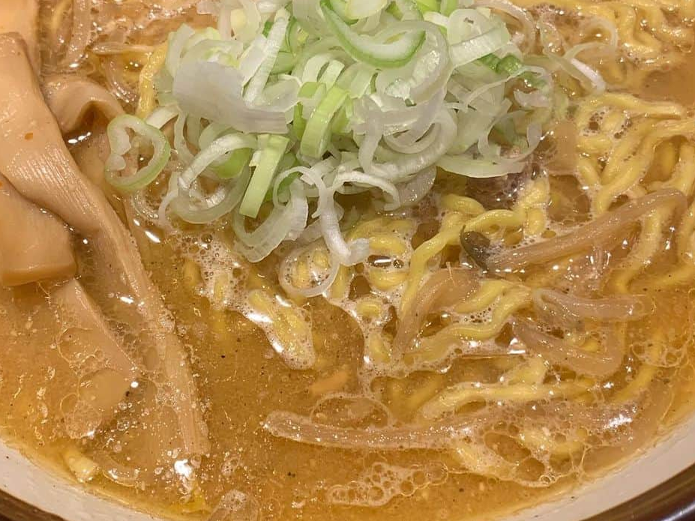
(1) Depth of the chopped green onion located at (333, 98) from the viewer? Answer in a sentence.
Solution: Looking through the camera, the chopped green onion located at (333, 98) is about 246 millimeters away.
